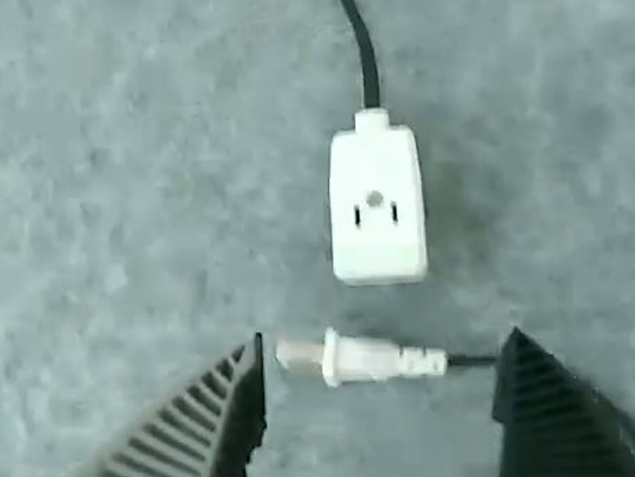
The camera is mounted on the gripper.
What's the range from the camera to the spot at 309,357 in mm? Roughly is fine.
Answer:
187 millimetres
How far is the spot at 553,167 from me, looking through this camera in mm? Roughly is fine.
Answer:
192 millimetres
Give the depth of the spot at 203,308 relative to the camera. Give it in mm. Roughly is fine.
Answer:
207 millimetres
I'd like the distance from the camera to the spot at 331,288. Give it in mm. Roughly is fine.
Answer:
201 millimetres
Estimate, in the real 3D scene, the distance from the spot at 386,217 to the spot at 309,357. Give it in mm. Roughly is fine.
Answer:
49 millimetres
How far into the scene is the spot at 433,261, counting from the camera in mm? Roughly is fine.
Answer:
197 millimetres
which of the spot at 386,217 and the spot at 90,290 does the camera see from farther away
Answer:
the spot at 90,290
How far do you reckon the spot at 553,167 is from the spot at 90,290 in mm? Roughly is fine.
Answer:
155 millimetres
